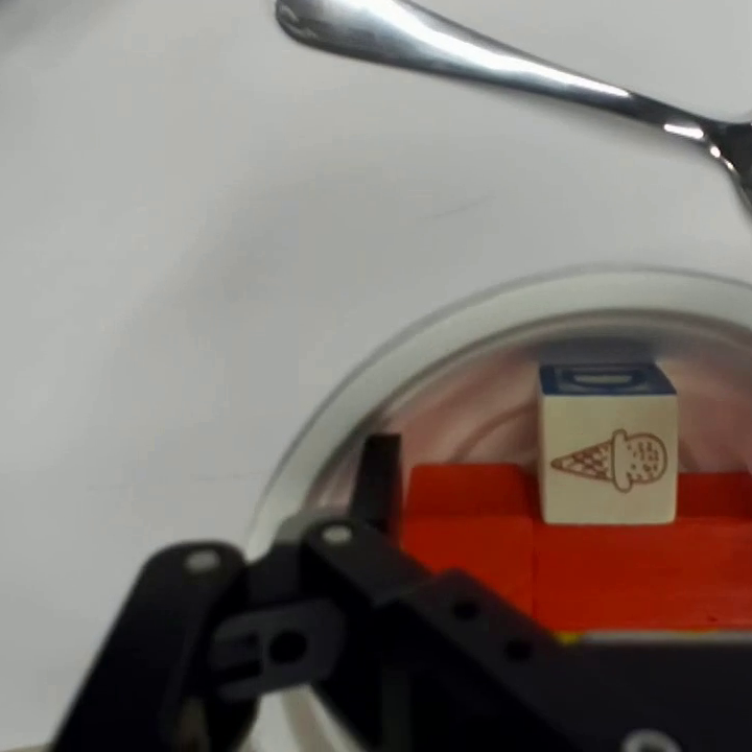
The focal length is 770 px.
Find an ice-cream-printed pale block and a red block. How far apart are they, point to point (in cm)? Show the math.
Ice-cream-printed pale block: pixel (609, 403), depth ≈ 16.7 cm
Red block: pixel (692, 572), depth ≈ 17.4 cm
Difference in the image plane ≈ 4.4 cm
Depth difference = 17.4 − 16.7 = 0.7 cm
Total distance = √(difference in the image plane² + depth difference²) = √(4.4² + 0.7²) = 4.5 cm
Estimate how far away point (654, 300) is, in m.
0.175
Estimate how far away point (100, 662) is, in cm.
9.0
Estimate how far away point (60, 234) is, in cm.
19.1
